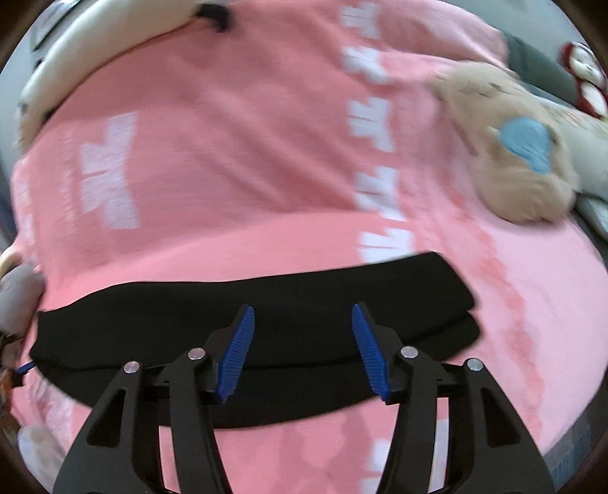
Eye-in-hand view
Prompt: Roughly how far is the spot at 388,111 from the spot at 364,252 in the actual scene? No need to be exact.
Response: Roughly 286 mm.

Prompt: For this image, determine the depth of the spot at 355,425. No need to be exact.
Response: Roughly 173 mm.

Prompt: what depth is the spot at 129,105 at
No need to be exact.
Response: Roughly 350 mm.

Prompt: Of the two, the spot at 216,205 and the spot at 405,293, which is closest to the camera?
Response: The spot at 405,293.

